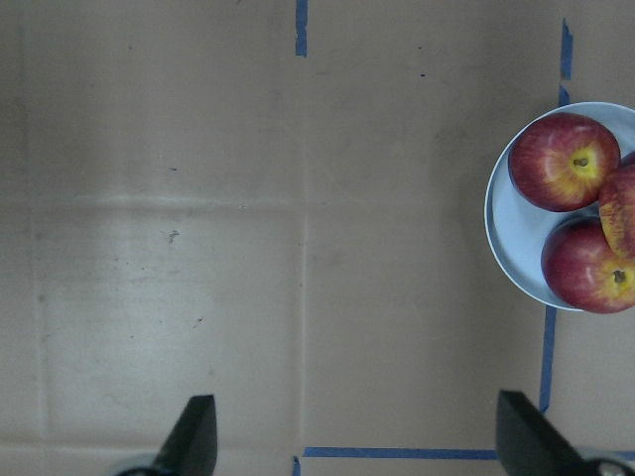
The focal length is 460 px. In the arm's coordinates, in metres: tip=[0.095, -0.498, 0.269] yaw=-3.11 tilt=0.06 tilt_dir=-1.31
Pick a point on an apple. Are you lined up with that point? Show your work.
Apple: pixel (566, 153)
Where the gripper would land: (337, 289)
Error right in the picture ~ 0.171 m
Error up in the picture ~ 0.113 m
Picture right, in the arm's axes = (cos(yaw), sin(yaw)) = (cos(-3.11), sin(-3.11)) = (-1.000, -0.032)
Picture up, in the arm's axes = (-sin(yaw), cos(yaw)) = (0.032, -1.000)
Move = error right * picture right + error up * picture up = 0.171 * (-1.000, -0.032) + 0.113 * (0.032, -1.000) = (-0.167, -0.118) m
New position = tip + move = (0.095, -0.498) + (-0.167, -0.118) = (-0.072, -0.616) m
Distance to move = sqrt((-0.167)**2 + (-0.118)**2) = 0.204 m
Lined up (within 0.02 m)? 0.204 >= 0.02, so no
